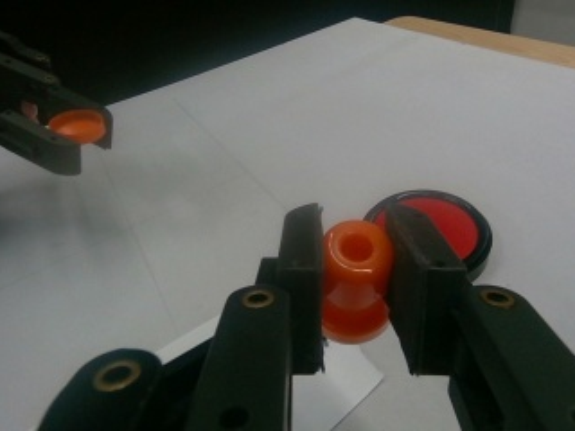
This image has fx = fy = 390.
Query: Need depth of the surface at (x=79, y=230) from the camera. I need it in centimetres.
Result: 29.1 cm, roughly.
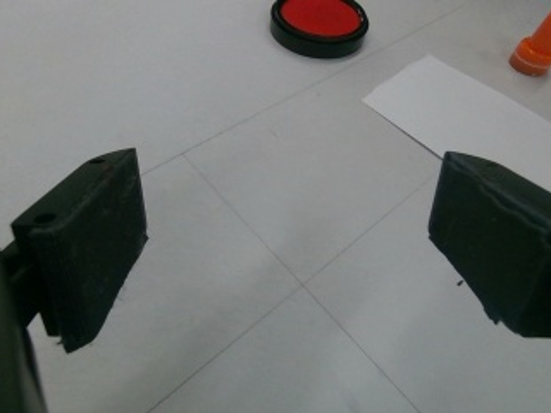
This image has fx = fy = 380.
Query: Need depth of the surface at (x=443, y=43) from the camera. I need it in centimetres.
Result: 28.0 cm, roughly.
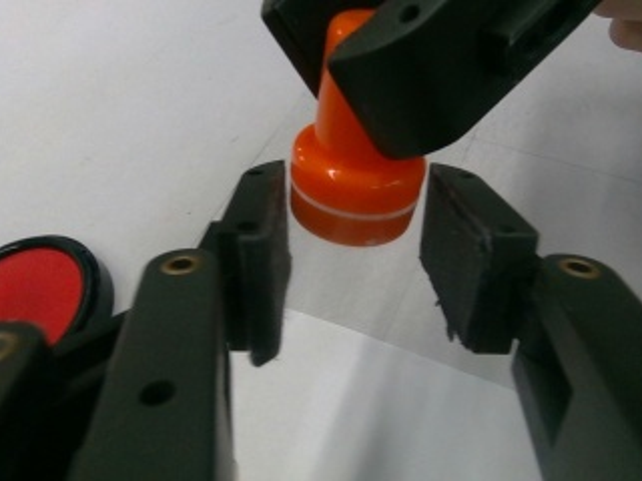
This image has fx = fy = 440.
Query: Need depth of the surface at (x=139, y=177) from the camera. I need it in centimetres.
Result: 21.7 cm, roughly.
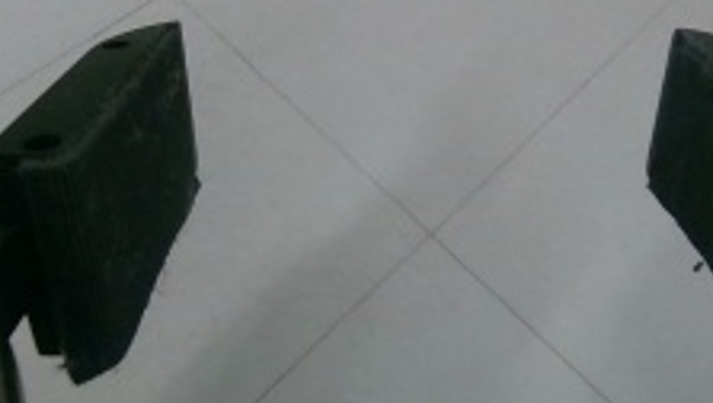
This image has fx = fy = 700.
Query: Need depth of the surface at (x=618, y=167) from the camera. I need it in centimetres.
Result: 15.9 cm, roughly.
